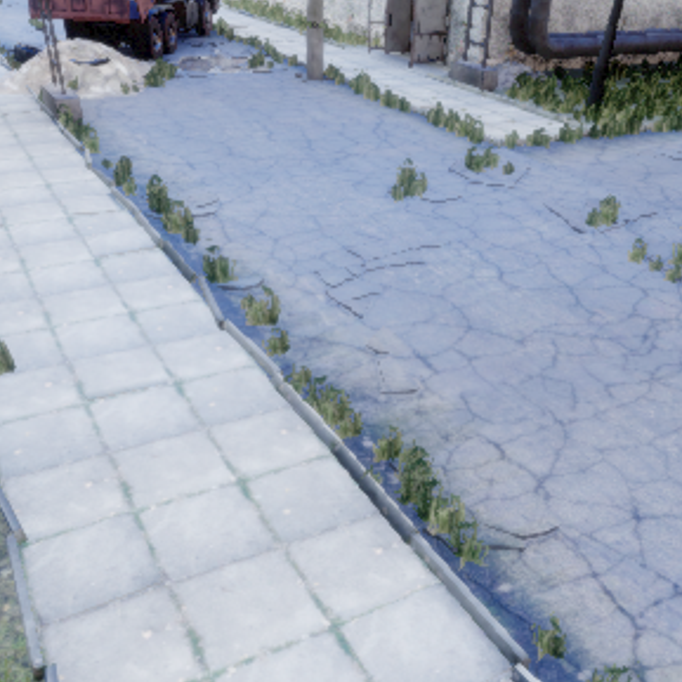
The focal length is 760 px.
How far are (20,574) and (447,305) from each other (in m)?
6.69

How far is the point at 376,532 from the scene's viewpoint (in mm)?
6524

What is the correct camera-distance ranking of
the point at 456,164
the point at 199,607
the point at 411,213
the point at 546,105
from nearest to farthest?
the point at 199,607
the point at 411,213
the point at 456,164
the point at 546,105

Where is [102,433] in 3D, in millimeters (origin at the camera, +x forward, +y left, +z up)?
(7810, 2449, -992)

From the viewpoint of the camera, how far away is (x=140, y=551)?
20.4ft

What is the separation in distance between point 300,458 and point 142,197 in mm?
8440

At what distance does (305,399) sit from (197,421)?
3.84ft

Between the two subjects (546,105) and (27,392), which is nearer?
(27,392)

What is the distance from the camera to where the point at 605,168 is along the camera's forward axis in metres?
17.0

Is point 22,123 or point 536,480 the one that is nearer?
point 536,480

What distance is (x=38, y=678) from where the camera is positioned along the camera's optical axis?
201 inches

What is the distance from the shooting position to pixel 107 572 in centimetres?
600

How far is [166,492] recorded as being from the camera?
22.9 feet

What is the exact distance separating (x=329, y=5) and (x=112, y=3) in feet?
43.5

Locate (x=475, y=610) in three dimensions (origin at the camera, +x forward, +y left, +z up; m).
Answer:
(5.58, -1.04, -2.10)

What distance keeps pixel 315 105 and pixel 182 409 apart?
50.1ft

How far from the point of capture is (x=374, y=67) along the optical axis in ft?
89.1

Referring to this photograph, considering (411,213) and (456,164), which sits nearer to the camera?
(411,213)

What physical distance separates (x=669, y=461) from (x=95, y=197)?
1103 cm

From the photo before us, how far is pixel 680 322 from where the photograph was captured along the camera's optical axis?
34.0ft

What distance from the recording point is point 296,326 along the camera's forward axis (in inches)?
394

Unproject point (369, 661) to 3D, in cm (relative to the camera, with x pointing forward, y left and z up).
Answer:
(526, -21, -236)

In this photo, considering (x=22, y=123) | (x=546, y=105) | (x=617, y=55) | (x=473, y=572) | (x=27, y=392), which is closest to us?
(x=473, y=572)
